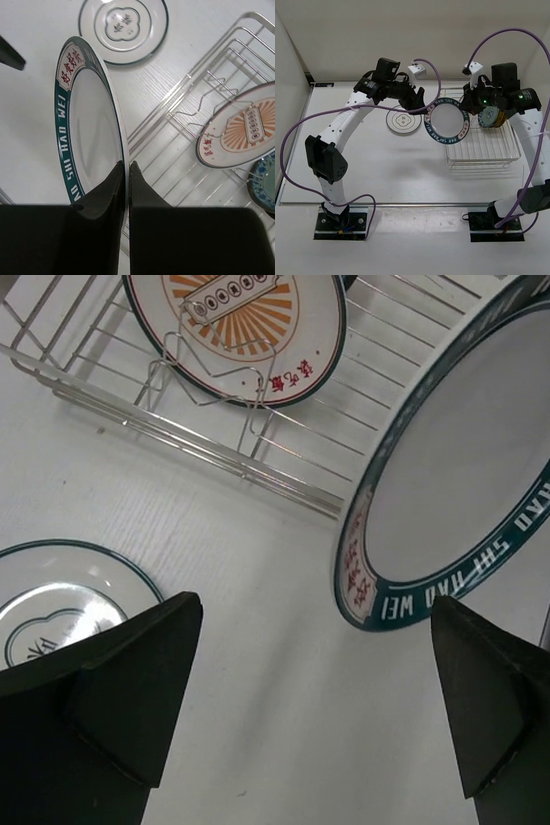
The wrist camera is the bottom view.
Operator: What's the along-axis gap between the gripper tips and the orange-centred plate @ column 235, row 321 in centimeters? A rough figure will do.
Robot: 29
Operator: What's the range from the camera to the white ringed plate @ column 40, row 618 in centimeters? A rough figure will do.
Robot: 36
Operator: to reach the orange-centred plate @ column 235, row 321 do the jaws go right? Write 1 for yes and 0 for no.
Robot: 0
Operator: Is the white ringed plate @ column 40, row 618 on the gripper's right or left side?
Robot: left
